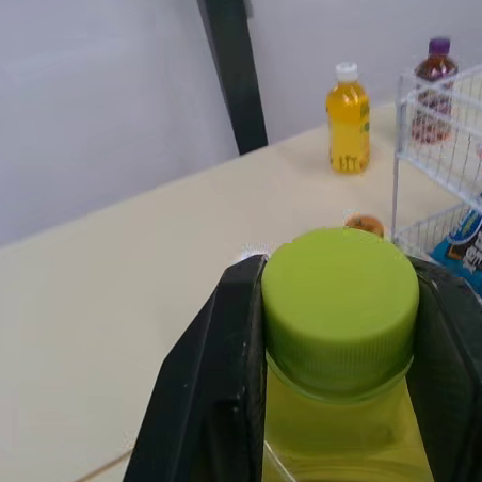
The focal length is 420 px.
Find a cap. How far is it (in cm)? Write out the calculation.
Location: (338, 287)
Edge pixels: (340, 228), (340, 398)
Span in pixels = 398 - 228 = 170 px
Actual span ≈ 3.3 cm
Depth = focal length * actual span / span in pixels = 420 * 3.3 / 170 = 8.2 cm
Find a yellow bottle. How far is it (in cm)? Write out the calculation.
Location: (348, 106)
Edge pixels: (348, 63), (348, 172)
Span in pixels = 172 - 63 = 109 px
Actual span ≈ 15.0 cm
Depth = focal length * actual span / span in pixels = 420 * 15.0 / 109 = 57.8 cm
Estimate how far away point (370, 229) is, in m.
0.498
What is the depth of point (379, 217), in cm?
54.8
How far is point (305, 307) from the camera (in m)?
0.075
